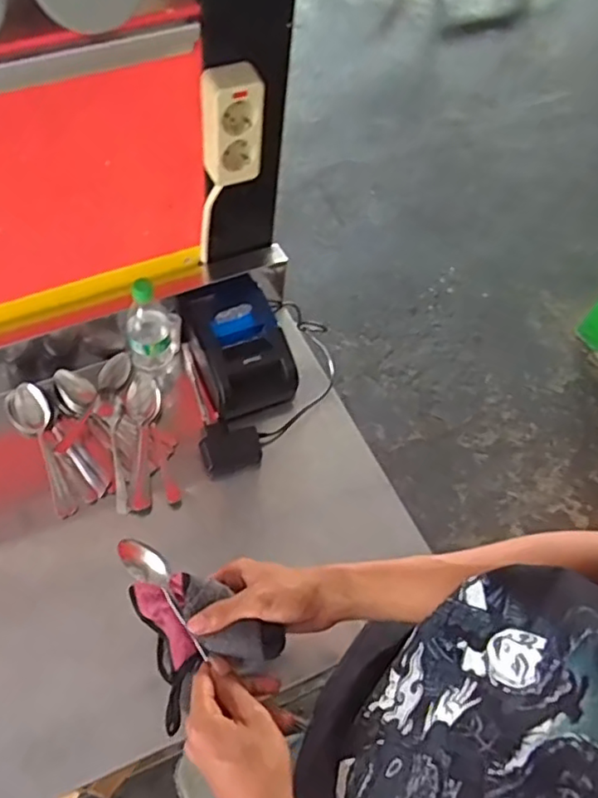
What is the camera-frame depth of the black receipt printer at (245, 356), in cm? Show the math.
Edges: (214, 283), (265, 410)
Actual size parallel to the image plane ~ 18.2 cm
Size in pixels = sqrt((265 - 214)**2 + (410 - 283)**2) = 137 px
Focal length ~ 610 px
Distance from the camera = focal length * actual size / size in pixels = 610 * 18.2 / 137 = 81.0 cm
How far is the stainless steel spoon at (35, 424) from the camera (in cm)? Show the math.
Edges: (17, 386), (78, 509)
Actual size parallel to the image plane ~ 17.3 cm
Size in pixels = sqrt((78 - 17)**2 + (509 - 386)**2) = 137 px
Distance from the camera = focal length * actual size / size in pixels = 610 * 17.3 / 137 = 77.0 cm
